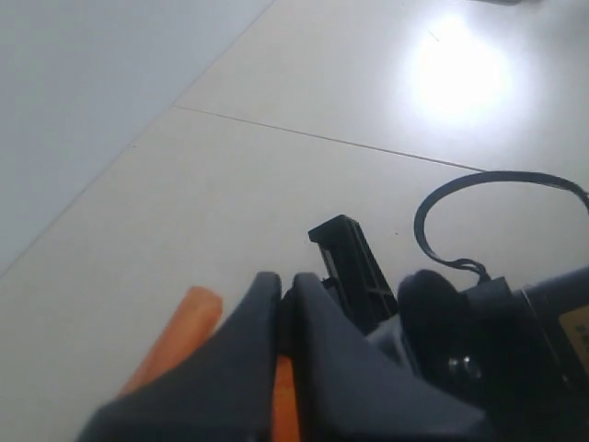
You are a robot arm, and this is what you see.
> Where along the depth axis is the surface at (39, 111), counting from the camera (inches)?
18.3 inches
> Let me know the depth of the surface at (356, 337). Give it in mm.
80 millimeters
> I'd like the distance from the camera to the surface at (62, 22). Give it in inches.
18.4 inches
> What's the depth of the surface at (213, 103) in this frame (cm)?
68.8 centimeters
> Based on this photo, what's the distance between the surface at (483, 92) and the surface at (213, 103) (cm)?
41.3 centimeters
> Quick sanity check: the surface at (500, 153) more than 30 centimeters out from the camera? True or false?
true
